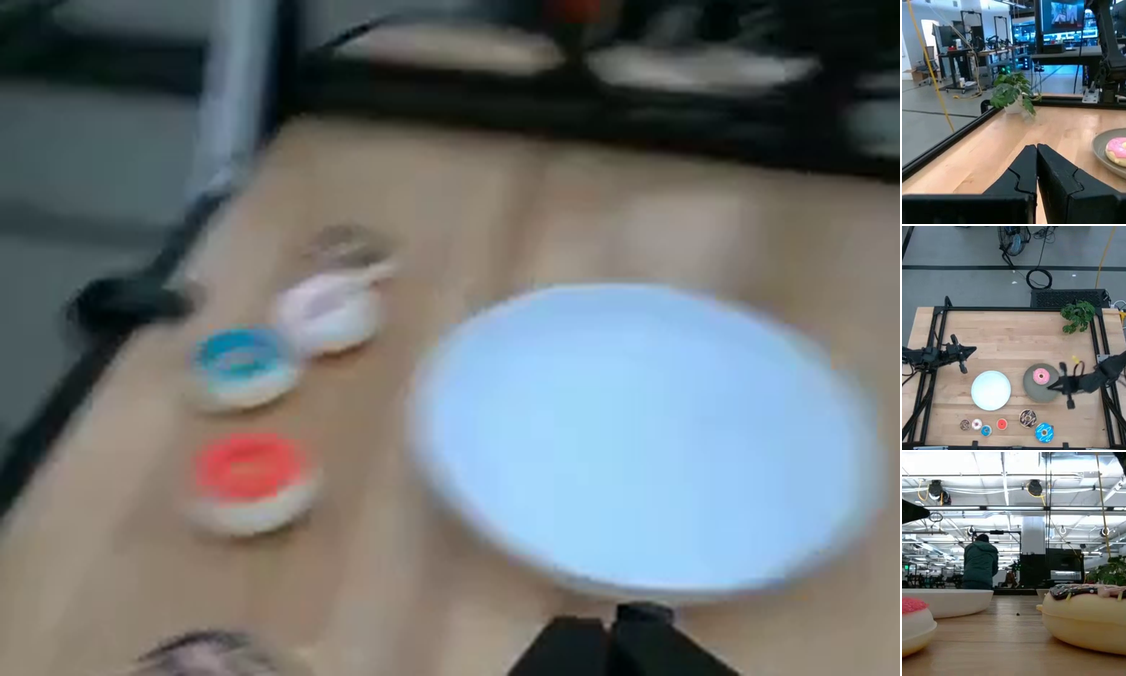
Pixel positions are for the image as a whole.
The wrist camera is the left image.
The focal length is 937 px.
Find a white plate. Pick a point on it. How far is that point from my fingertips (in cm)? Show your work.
Where the fingertips would meet: pixel (602, 639), depth ≈ 10.9 cm
White plate: pixel (651, 437), depth ≈ 41.0 cm
Forward = object depth - fingertip depth = 41.0 - 10.9 = 30.1 cm
Right of the fingertips ≈ 5.0 cm
Down from the fingertips ≈ -3.7 cm
Straight-line distance = √(forward² + right² + down²) = √(30.1² + 5.0² + (-3.7)²) = 30.7 cm
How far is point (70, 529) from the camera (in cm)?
36.7
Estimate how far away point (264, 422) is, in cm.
41.4
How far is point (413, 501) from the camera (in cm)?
38.8
